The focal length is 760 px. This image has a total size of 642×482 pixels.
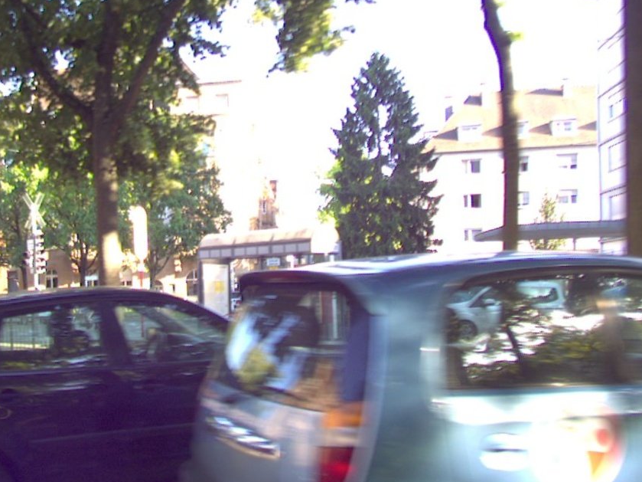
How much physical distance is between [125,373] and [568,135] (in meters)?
67.3

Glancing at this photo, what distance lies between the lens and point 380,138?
46.9m

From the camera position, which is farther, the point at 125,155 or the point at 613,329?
the point at 125,155

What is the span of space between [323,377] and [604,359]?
1100mm

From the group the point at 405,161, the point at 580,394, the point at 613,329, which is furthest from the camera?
the point at 405,161

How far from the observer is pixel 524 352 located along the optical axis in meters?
3.10

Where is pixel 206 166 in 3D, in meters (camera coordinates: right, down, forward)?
(-1.86, -1.16, 12.19)

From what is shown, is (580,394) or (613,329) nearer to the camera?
(580,394)

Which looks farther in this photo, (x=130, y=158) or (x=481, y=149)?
(x=481, y=149)

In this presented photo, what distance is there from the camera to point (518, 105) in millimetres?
8030

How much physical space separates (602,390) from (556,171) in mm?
66872

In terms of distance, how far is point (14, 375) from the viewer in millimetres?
4194

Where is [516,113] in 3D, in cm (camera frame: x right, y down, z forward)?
(182, -118, 797)

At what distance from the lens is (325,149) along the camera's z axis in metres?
44.9

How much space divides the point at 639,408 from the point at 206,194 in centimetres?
5204

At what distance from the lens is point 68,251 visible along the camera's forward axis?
55248mm

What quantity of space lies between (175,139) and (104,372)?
7029mm

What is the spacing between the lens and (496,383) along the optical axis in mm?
2823

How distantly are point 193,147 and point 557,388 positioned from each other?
8.68 meters

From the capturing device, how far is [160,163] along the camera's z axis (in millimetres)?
10693

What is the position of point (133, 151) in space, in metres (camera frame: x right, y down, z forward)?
(-2.65, -1.24, 10.61)

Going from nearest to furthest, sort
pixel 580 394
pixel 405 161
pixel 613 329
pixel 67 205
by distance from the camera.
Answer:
pixel 580 394 → pixel 613 329 → pixel 405 161 → pixel 67 205

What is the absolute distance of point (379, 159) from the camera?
4479 cm
